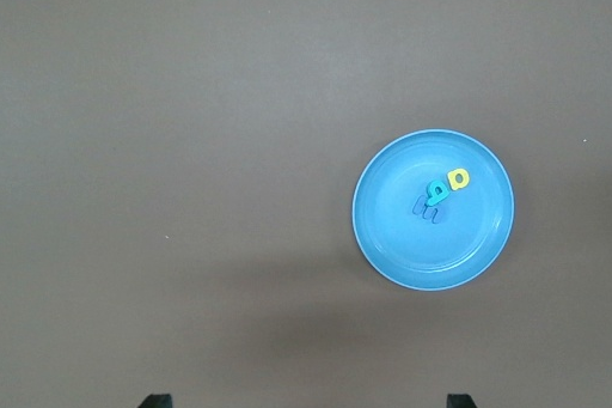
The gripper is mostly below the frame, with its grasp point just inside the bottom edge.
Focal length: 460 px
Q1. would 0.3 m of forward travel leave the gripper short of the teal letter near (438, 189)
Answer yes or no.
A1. Yes

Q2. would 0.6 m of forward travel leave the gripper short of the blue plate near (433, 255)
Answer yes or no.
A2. No

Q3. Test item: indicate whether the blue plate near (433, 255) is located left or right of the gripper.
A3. Right

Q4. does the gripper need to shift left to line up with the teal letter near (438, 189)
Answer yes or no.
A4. No

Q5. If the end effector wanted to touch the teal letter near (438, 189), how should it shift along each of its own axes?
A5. Right 0.130 m, then up 0.075 m, then forward 0.417 m

